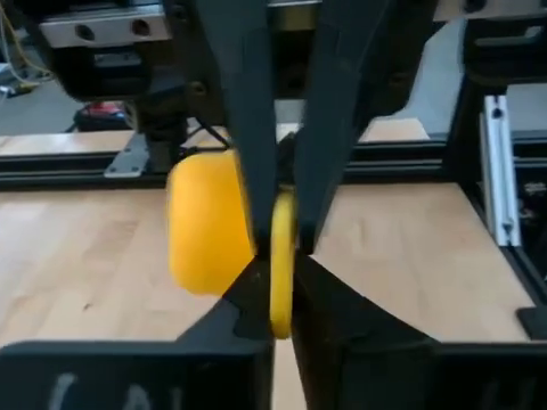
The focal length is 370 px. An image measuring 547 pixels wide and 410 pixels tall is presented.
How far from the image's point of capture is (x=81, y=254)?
1.251 ft

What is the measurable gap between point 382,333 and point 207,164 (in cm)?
9.8

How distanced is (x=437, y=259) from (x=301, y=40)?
29.5 centimetres

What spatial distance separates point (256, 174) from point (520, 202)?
496 millimetres

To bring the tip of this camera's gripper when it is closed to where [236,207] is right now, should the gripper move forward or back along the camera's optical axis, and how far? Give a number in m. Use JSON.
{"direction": "forward", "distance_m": 0.022}

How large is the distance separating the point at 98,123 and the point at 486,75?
1858 millimetres

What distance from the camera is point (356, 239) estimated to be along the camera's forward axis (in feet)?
1.256

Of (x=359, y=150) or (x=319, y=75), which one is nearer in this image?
(x=319, y=75)

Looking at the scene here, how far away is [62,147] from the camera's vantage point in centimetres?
55.7

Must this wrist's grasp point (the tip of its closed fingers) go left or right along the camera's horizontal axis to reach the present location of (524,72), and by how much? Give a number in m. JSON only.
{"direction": "right", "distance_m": 0.083}

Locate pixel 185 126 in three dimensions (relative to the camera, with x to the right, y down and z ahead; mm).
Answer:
(-111, -98, 455)

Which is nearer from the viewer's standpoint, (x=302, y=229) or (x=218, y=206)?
(x=302, y=229)

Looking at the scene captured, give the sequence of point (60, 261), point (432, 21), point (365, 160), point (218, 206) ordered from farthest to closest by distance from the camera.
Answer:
1. point (365, 160)
2. point (60, 261)
3. point (218, 206)
4. point (432, 21)

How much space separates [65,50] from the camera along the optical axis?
0.430 feet

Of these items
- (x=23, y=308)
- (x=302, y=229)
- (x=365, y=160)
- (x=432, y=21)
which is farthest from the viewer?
(x=365, y=160)

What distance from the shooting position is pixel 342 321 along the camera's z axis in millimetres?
66

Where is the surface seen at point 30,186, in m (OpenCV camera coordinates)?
(-0.335, -0.026, 0.480)

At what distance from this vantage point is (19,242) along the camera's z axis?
40.1cm

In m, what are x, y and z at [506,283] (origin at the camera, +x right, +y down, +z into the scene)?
(0.200, 0.067, 0.333)

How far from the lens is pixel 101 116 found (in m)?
1.765

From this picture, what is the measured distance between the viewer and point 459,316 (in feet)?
1.006

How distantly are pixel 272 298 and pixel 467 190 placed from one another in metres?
0.426

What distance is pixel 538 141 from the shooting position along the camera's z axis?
47.9 centimetres

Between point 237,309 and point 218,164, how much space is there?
0.081m

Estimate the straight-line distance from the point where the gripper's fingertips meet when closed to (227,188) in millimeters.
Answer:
40

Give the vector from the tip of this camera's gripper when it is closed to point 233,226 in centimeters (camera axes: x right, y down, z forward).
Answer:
(-1.6, -1.3, 2.1)

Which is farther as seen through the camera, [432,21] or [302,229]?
[432,21]
